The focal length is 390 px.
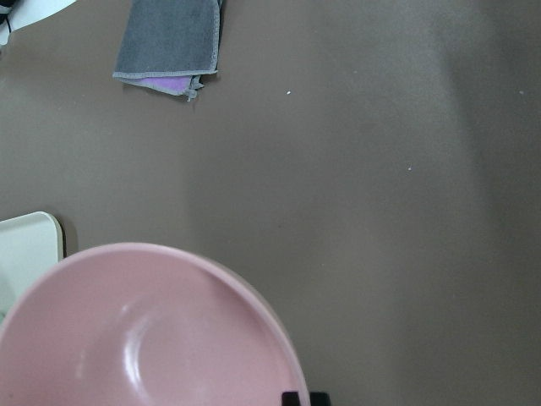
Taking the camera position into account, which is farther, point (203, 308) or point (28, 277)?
point (28, 277)

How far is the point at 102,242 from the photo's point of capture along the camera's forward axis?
0.444 meters

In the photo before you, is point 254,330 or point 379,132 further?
point 379,132

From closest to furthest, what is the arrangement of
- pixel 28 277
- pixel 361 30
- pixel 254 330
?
pixel 254 330, pixel 361 30, pixel 28 277

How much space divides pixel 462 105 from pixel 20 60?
0.569 meters

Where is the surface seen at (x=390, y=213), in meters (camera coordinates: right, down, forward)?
(0.094, 0.009, 0.309)

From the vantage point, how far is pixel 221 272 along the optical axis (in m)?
0.178

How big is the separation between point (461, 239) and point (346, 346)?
0.401 feet

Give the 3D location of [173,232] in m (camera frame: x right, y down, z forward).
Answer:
(-0.100, 0.031, 0.401)

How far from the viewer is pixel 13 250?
0.511m

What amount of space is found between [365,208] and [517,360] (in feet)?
0.482

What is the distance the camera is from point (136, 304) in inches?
7.96

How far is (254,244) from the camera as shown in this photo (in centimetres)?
36.0

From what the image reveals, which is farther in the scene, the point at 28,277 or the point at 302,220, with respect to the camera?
the point at 28,277

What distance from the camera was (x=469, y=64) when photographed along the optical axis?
0.961 feet

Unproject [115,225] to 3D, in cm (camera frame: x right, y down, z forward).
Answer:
(-17.5, 2.7, 43.8)

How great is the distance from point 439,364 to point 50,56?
56.9 centimetres

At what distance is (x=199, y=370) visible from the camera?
202mm

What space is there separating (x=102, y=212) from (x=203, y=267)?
312 millimetres

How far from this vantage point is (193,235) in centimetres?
39.0

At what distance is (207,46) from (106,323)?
0.294m

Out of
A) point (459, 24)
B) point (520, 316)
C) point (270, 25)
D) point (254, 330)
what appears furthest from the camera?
point (270, 25)

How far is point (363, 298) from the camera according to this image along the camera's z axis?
1.023ft
